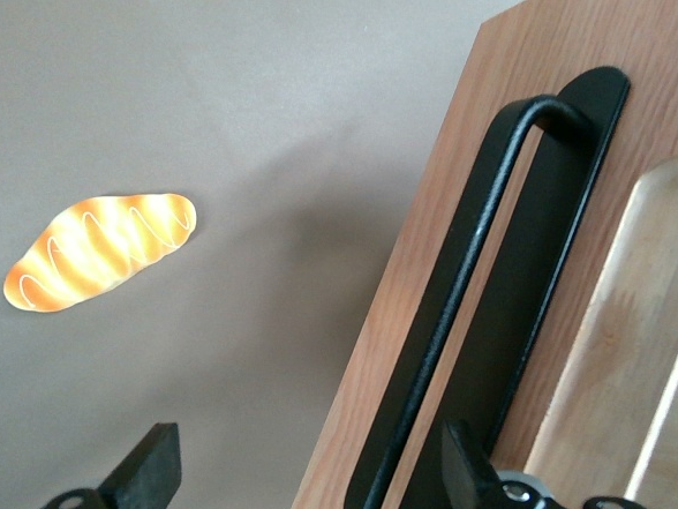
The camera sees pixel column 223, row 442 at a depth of 387 mm.
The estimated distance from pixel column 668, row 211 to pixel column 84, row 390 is 382 mm.
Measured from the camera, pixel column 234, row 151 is 363 mm away.
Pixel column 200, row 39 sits 344 mm from the camera.
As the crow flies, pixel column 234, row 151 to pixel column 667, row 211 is 301 mm.
